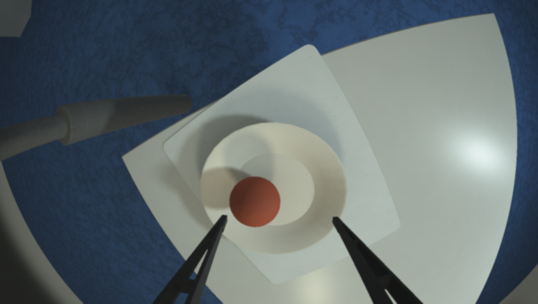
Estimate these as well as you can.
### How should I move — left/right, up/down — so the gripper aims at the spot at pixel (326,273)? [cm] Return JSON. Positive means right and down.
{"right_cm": 10.3, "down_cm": 22.7}

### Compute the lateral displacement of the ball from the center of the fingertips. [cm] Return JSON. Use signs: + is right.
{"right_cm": -2.3}

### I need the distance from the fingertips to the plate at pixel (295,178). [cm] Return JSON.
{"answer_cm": 16.4}

